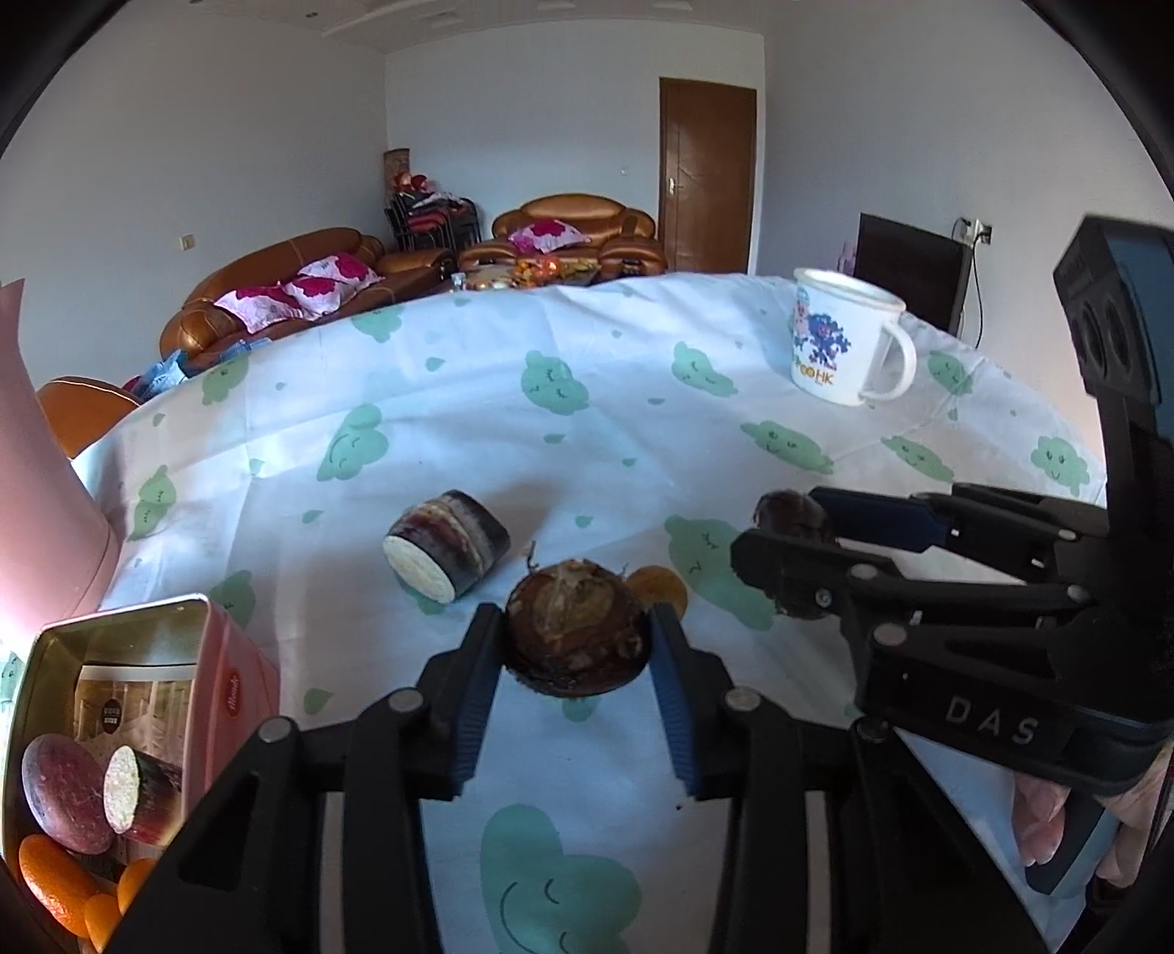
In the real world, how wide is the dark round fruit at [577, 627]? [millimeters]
~36 millimeters.

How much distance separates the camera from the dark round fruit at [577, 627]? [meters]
~0.106 meters.

